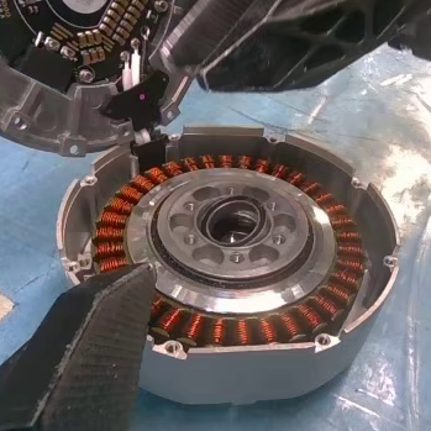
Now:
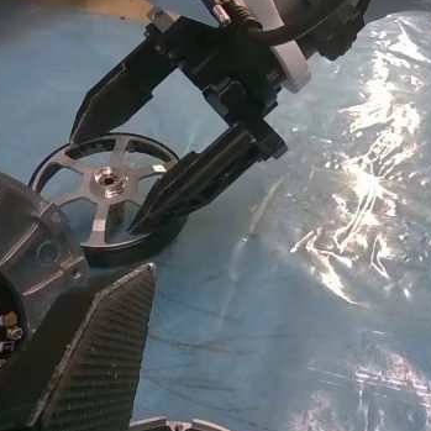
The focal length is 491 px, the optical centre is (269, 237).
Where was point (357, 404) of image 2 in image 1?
[427, 194]
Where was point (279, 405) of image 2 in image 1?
hidden
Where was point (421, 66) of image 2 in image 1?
out of view
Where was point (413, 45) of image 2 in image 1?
out of view
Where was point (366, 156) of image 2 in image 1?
out of view
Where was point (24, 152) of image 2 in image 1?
out of view
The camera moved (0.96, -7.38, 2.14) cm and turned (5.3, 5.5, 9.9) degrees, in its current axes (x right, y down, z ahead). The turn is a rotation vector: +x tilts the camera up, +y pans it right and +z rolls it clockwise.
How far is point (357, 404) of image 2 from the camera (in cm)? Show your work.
In image 1: (427, 194)
Lens distortion: small
Without the rotation = (427, 194) rotated by (-5.3, -5.5, -9.9) degrees = (370, 218)
Disparity in y = 218 - 404 = -186 px
Pixels from centre = 218 - 237 = -19 px
Depth = (focal length * move down - pixels from centre * move ahead) / disparity = (491 * (-7.38) - (-19) * 2.14) / (-186) = (-3623.58 - (-40.66)) / (-186) = -3582.92 / (-186) = 19.3 cm
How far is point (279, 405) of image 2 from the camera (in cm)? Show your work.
In image 1: hidden, so can't triangulate
Depth by eye ~ 19.0 cm
